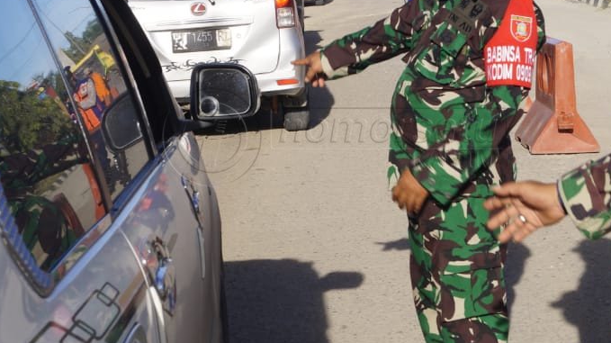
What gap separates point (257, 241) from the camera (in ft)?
21.8

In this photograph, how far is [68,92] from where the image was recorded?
90.2 inches

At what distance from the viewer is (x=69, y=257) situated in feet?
6.18

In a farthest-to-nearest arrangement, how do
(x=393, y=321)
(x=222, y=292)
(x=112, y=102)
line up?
1. (x=393, y=321)
2. (x=222, y=292)
3. (x=112, y=102)

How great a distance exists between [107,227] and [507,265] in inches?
161

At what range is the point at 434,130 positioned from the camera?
11.7ft

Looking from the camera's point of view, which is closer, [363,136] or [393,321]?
[393,321]

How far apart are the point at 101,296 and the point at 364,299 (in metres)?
3.75

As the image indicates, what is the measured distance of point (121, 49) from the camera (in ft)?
10.6

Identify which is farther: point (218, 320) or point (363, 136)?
point (363, 136)

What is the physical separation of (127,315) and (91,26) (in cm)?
115

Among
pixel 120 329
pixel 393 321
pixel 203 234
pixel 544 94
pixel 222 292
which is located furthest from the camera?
pixel 544 94

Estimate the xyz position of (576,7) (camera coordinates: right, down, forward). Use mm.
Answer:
(6185, -3738, 24612)

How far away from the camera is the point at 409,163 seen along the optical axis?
365cm

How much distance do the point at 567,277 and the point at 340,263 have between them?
1264mm

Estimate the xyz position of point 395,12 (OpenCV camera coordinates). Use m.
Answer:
(0.34, -0.59, 4.04)

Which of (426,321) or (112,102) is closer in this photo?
(112,102)

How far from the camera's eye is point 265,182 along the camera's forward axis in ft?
27.4

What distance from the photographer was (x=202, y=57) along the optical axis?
974cm

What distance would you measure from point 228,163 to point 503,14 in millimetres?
5810

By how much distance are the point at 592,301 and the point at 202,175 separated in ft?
8.12

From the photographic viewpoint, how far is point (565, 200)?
2469mm

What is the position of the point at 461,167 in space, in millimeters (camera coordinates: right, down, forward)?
(504, -12, 3516)
